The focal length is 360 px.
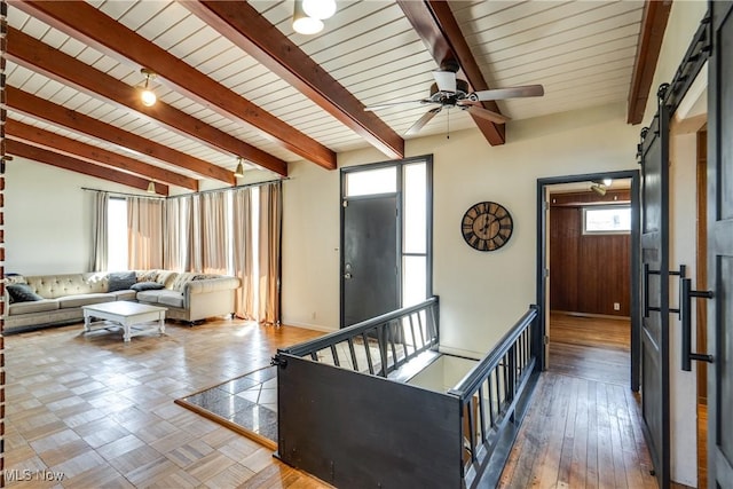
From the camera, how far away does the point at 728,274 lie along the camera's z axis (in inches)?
40.3

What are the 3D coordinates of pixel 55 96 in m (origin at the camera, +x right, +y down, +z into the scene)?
(-3.61, -1.72, 4.18)

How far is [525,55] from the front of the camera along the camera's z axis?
280cm

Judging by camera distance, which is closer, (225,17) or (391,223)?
(225,17)

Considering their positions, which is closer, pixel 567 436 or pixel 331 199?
pixel 567 436

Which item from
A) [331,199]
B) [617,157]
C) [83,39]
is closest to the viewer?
[83,39]

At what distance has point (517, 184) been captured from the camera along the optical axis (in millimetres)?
4008

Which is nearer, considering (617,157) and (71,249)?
(617,157)

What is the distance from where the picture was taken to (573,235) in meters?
6.70

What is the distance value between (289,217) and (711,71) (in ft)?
18.0

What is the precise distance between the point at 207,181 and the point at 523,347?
6.53m

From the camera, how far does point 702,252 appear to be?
291cm

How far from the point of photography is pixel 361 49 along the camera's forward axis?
286 cm

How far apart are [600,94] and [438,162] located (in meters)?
1.78

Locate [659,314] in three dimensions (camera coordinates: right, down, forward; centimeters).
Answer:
(153, 36, 188)

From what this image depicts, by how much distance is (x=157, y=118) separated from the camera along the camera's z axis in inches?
162

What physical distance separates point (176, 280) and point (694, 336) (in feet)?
24.4

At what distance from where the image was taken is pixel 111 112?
455 cm

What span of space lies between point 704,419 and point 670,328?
1270 millimetres

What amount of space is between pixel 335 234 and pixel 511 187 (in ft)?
8.64

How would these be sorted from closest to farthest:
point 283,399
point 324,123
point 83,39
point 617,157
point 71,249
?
1. point 283,399
2. point 83,39
3. point 617,157
4. point 324,123
5. point 71,249

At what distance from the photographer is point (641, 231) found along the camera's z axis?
8.80 feet

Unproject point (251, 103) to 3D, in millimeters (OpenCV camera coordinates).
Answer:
(-1272, -1557, 3980)
